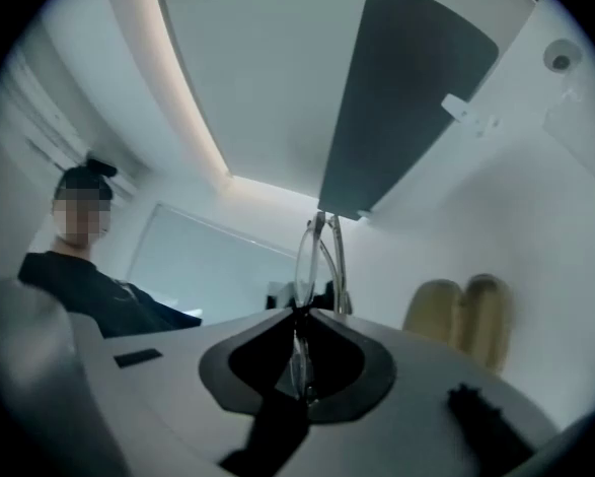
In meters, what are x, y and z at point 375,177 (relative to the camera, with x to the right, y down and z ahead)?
(0.254, -0.200, 0.440)

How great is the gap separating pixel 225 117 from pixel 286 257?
0.86 meters

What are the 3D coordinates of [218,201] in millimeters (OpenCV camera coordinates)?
(-602, -277, 1069)

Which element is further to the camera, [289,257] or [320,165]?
[289,257]

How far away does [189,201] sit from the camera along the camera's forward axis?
1077 mm

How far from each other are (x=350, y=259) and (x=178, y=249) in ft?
3.98

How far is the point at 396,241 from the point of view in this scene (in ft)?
1.25

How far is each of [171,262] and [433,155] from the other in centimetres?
153.2

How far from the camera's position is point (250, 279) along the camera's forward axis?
3.145ft

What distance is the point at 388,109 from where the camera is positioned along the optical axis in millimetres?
231

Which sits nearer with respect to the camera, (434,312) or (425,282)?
(434,312)

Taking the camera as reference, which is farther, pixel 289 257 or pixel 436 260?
pixel 289 257

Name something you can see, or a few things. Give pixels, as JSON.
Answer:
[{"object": "glasses", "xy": [313, 252]}]

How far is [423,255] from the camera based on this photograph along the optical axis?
262 millimetres

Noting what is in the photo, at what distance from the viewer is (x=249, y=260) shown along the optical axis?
3.236ft

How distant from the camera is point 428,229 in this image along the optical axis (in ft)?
0.86

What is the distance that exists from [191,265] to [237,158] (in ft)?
2.66

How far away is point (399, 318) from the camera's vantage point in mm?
274
